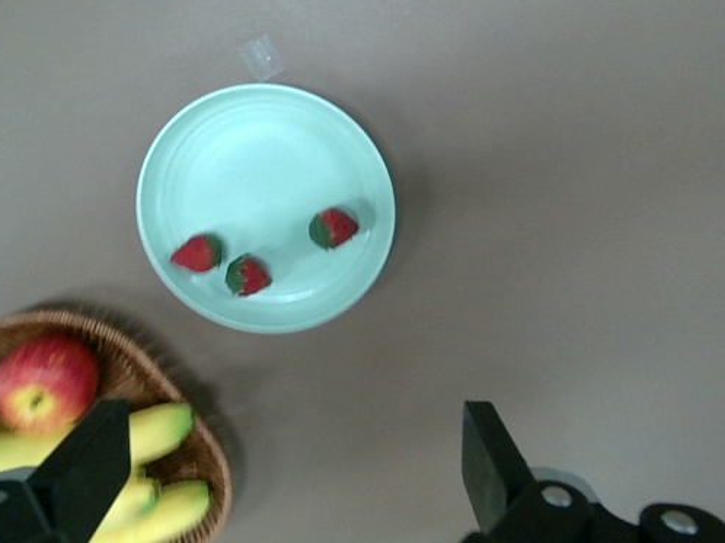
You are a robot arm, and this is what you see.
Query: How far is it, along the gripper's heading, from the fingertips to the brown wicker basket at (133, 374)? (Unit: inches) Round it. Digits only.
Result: 12
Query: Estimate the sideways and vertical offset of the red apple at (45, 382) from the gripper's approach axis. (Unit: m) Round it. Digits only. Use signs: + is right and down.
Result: [-0.21, 0.10]
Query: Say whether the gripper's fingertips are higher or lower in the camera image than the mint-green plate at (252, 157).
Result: lower
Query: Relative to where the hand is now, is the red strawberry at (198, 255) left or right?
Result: left
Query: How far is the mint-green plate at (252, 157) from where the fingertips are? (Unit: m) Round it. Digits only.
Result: 0.29
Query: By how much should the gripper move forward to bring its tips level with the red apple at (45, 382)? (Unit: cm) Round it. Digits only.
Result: 26
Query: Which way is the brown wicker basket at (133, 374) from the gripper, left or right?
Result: left
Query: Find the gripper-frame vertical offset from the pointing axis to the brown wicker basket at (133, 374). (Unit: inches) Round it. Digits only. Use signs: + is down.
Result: 5
